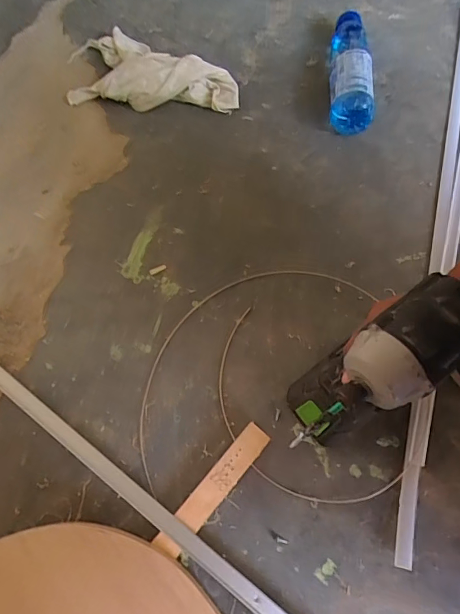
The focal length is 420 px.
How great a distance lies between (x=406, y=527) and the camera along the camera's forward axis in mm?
448

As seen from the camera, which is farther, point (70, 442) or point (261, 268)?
point (261, 268)

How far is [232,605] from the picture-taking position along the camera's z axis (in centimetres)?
42.4

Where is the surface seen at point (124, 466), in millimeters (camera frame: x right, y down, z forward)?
(-117, 176, 469)

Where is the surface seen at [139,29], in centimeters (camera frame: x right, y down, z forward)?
(-15.6, -47.8, 72.9)

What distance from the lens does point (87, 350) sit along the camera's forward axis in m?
0.517

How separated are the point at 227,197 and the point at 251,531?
0.422 m

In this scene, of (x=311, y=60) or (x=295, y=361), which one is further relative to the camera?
(x=311, y=60)

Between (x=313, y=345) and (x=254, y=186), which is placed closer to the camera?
(x=313, y=345)

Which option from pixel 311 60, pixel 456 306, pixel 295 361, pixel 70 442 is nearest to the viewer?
pixel 456 306

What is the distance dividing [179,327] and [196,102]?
1.174 ft

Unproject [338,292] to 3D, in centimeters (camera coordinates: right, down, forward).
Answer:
(14.0, -1.9, 55.0)

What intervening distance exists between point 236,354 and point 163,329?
0.097 m

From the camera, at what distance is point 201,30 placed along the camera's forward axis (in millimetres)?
712

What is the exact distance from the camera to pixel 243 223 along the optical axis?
0.590m

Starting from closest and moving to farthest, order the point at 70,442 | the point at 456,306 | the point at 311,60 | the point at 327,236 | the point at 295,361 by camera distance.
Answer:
1. the point at 456,306
2. the point at 70,442
3. the point at 295,361
4. the point at 327,236
5. the point at 311,60

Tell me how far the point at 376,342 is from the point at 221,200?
37.2 cm

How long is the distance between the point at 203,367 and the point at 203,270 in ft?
0.428

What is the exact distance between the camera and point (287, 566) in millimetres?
438

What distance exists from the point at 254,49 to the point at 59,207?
0.412 m

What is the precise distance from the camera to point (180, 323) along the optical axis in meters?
0.532

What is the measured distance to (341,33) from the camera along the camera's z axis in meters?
0.666

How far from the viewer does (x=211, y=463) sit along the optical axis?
0.471 m
